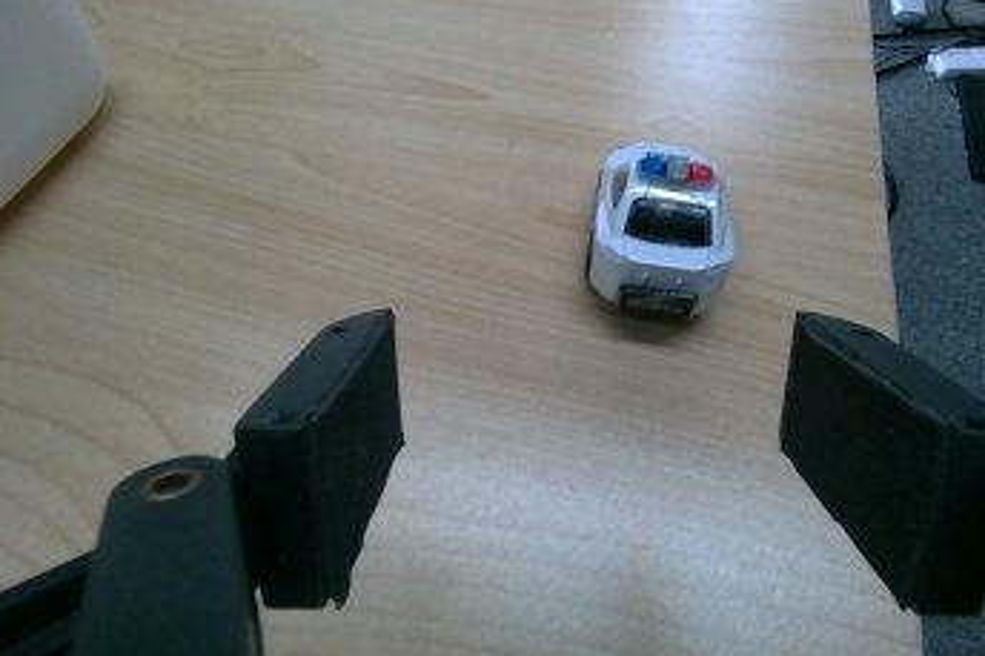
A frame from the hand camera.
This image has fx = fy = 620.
width of the car located at x=660, y=233 (cm): 3.8
